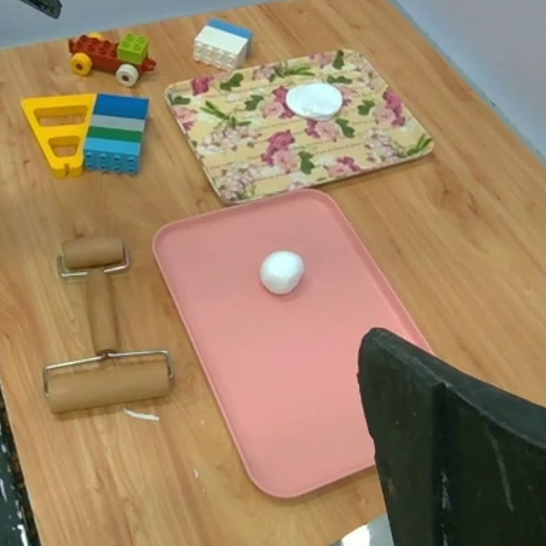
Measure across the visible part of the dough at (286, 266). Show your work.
Real size ~ 4.6 cm
Edges: (266, 287), (298, 255)
Size in the image = sqrt((298 - 266)**2 + (287 - 255)**2) = 45 px
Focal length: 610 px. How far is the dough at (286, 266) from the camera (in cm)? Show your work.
Depth = focal length * real size / size in the image = 610 * 4.6 / 45 = 62.4 cm
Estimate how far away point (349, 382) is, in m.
0.584
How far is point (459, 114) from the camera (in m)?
0.824
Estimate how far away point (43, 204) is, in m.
0.681
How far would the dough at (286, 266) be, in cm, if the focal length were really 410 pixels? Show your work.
Depth = focal length * real size / size in the image = 410 * 4.6 / 45 = 41.9 cm
